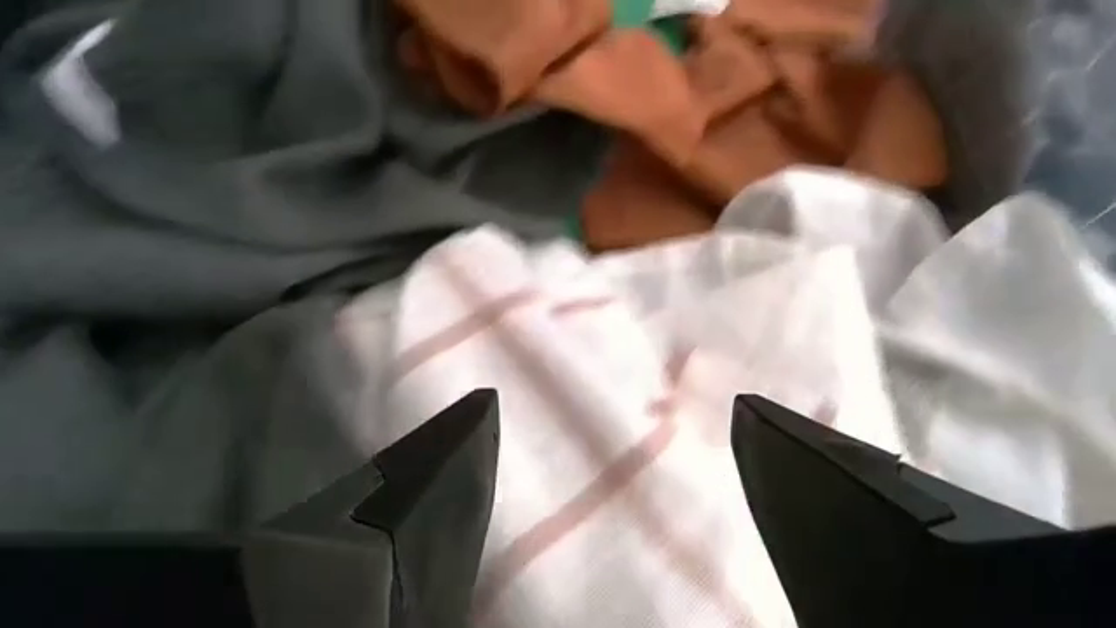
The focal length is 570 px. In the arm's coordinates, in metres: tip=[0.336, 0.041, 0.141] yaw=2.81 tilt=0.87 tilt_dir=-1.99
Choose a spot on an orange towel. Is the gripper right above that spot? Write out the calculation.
Orange towel: at (769, 102)
Where the gripper would land: (584, 473)
Gap right in the image ≈ 0.129 m
Gap up in the image ≈ 0.250 m
Image right, in the arm's axes = (cos(yaw), sin(yaw)) = (cos(2.81), sin(2.81)) = (-0.946, 0.326)
Image up, in the arm's axes = (-sin(yaw), cos(yaw)) = (-0.326, -0.946)
Move = gap right * image right + gap up * image up = 0.129 * (-0.946, 0.326) + 0.250 * (-0.326, -0.946) = (-0.204, -0.194) m
Goal = tip + move = (0.336, 0.041) + (-0.204, -0.194) = (0.132, -0.153) m
Length of the move = sqrt((-0.204)^2 + (-0.194)^2) = 0.282 m
Lined up (within 0.02 m)? 0.282 >= 0.02, so no
